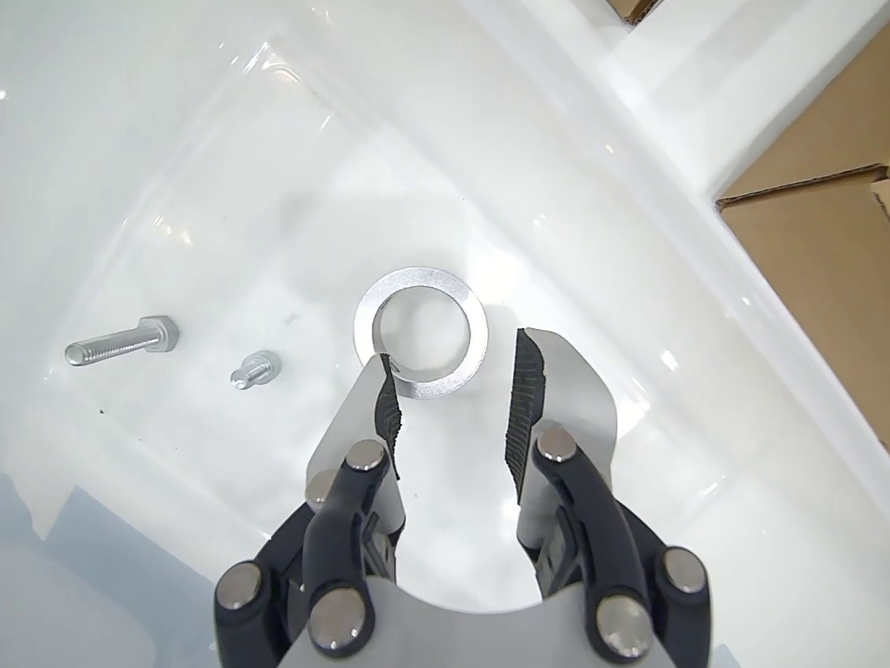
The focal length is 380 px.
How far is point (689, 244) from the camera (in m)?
0.15
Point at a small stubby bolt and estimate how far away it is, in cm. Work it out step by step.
Location: (256, 371)
Edge pixels: (230, 375), (282, 362)
Span in the image = sqrt((282 - 230)^2 + (375 - 362)^2) = 54 px
True span: about 2.1 cm
Depth = focal length * true span / span in the image = 380 * 2.1 / 54 = 14.8 cm
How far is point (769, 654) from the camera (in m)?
0.22
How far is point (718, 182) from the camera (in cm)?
14.9
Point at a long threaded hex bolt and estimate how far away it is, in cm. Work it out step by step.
Location: (123, 341)
Edge pixels: (65, 350), (178, 330)
Span in the image = sqrt((178 - 65)^2 + (350 - 330)^2) = 115 px
True span: about 3.9 cm
Depth = focal length * true span / span in the image = 380 * 3.9 / 115 = 12.9 cm
